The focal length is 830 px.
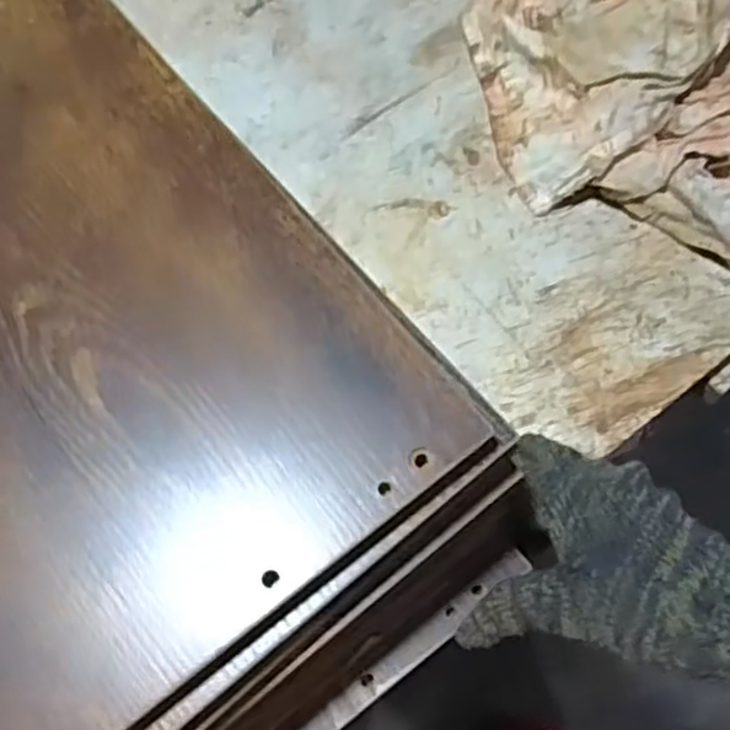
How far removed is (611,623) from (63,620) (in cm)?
21.1

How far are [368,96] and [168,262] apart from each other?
0.26 meters

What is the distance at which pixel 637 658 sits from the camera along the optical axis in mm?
328

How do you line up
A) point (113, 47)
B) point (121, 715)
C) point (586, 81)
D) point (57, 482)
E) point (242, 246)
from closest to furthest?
point (121, 715), point (57, 482), point (242, 246), point (113, 47), point (586, 81)

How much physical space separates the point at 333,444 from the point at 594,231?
10.45 inches

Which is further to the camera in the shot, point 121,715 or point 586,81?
point 586,81

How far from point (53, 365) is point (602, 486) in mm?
219

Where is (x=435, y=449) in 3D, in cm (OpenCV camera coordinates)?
(2.4, 2.9, 28.1)

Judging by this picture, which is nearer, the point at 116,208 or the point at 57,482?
the point at 57,482

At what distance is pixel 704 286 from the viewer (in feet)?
1.52

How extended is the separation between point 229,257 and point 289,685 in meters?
0.17

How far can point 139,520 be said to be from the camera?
272 mm

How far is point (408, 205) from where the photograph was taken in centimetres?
49.0

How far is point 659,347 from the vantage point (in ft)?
1.48

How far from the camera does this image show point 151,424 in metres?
0.28

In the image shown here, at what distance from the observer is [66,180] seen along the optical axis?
1.062 feet

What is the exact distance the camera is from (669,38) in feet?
1.55

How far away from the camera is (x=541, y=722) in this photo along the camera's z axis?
1135mm

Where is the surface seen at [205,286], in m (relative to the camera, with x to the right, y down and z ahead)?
(-0.057, -0.027, 0.304)

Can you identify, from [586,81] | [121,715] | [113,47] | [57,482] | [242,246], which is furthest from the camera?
[586,81]

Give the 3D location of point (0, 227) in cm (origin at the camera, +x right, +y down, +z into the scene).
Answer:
(-13.3, -4.8, 31.6)

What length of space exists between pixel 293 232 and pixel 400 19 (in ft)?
0.94
